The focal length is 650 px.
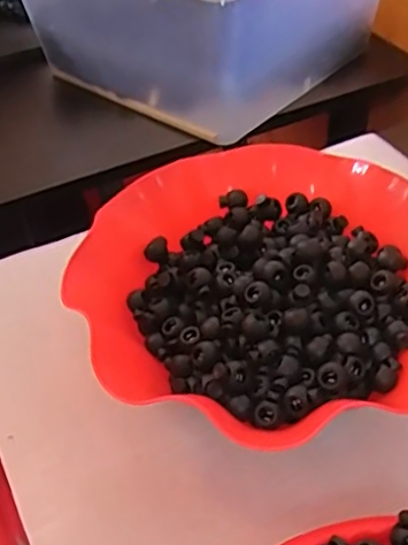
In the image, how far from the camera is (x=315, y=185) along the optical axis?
1.471ft

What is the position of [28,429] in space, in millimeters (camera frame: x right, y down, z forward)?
(-101, 91, 374)

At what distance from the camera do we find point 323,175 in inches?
17.54

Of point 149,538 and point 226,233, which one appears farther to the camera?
point 226,233

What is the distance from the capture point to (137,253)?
16.92 inches

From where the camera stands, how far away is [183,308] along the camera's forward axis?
1.303 ft

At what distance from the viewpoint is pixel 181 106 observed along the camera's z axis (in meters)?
0.654

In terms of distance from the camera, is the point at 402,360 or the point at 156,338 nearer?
the point at 402,360

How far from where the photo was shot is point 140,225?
17.08 inches

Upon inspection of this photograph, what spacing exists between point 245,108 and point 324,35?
0.114m

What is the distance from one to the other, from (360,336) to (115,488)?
6.25 inches

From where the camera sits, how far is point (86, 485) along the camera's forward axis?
347mm

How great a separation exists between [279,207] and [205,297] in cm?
9.8

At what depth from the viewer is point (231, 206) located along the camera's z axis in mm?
453

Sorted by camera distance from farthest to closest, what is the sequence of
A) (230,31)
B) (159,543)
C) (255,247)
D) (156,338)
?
(230,31) → (255,247) → (156,338) → (159,543)

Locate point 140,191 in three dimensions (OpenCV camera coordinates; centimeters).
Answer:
(-4.2, -5.3, 43.8)

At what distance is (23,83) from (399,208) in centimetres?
46.9

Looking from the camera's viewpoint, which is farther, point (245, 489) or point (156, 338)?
point (156, 338)

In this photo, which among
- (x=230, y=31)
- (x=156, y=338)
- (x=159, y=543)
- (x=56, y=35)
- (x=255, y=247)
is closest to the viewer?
(x=159, y=543)

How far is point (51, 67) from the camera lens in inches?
27.90

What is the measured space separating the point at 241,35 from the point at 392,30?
284 mm

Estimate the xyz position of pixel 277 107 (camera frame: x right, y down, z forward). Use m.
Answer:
(0.072, -0.160, 0.644)

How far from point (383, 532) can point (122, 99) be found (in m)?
0.500
